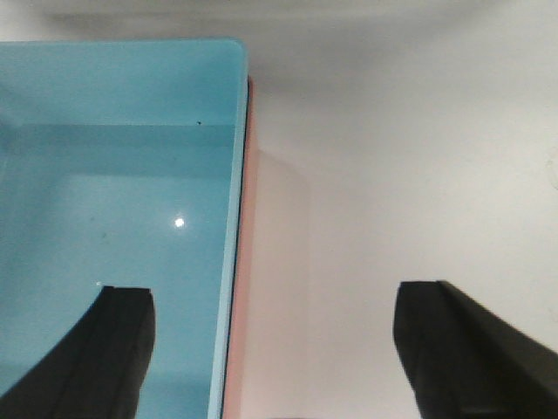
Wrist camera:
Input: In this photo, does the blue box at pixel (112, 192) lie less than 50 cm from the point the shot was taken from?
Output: yes
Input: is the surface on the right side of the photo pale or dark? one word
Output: pale
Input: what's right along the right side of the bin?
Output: a pinkish-red strip
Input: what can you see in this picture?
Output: a blue tray-like bin with a reddish edge beside it, a pale flat surface, and two dark gripper fingers.
